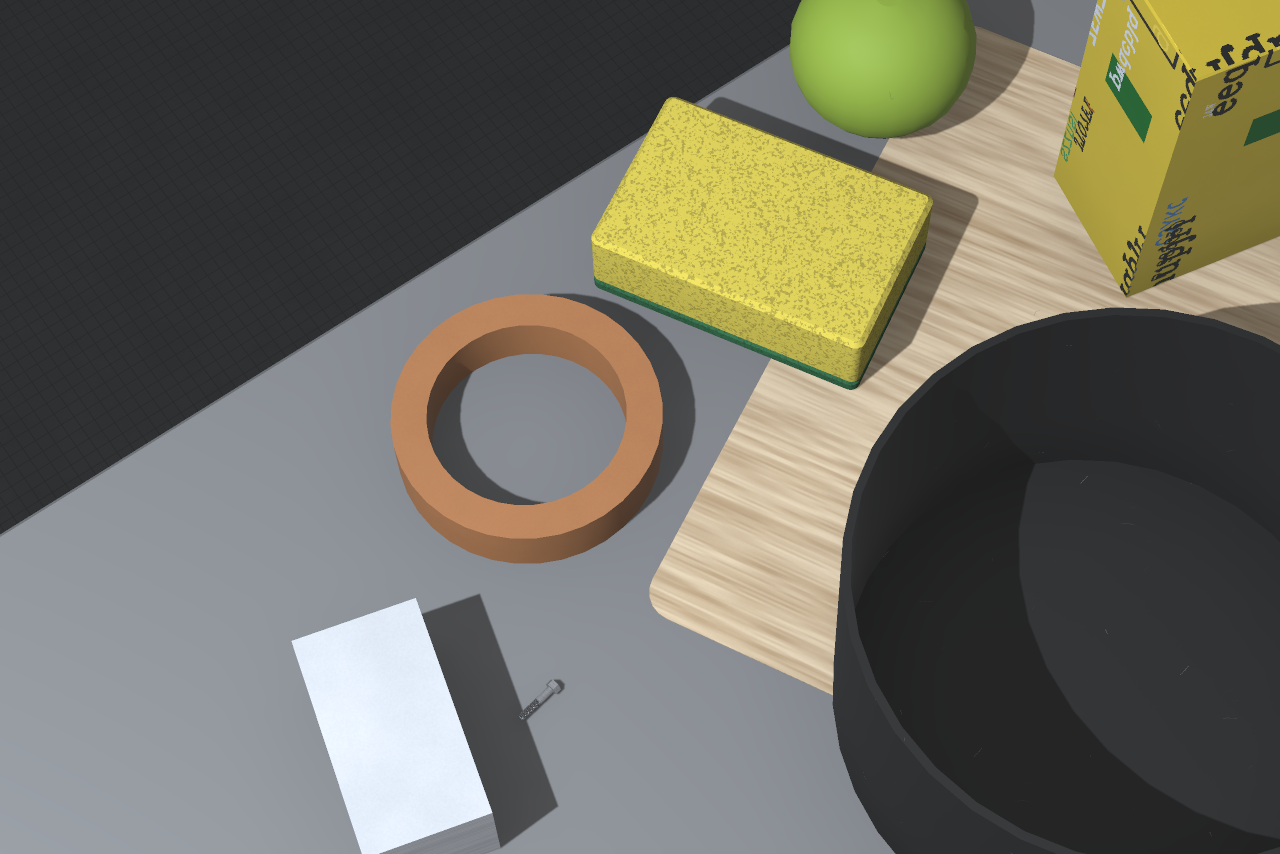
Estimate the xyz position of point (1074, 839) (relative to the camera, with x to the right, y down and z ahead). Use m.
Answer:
(0.155, 0.147, 0.903)

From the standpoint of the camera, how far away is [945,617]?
941mm

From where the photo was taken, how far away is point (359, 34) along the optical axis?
6.867 ft

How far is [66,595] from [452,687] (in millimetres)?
152

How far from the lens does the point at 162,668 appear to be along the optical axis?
3.090 feet

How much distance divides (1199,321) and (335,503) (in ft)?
1.088

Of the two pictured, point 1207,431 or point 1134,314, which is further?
point 1207,431

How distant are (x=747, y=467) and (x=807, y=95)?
0.154 meters

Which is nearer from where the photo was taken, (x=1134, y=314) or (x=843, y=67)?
(x=1134, y=314)

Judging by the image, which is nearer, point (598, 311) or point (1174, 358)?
point (1174, 358)

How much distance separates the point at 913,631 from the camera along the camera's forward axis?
93.8 centimetres

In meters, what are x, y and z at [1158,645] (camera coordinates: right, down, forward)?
(0.191, 0.081, 0.934)

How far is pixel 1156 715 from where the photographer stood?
0.923m

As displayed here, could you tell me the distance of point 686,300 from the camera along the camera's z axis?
982 mm

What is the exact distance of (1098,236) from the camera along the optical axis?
1005 millimetres

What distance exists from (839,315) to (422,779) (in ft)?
0.779

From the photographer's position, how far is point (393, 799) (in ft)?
2.867
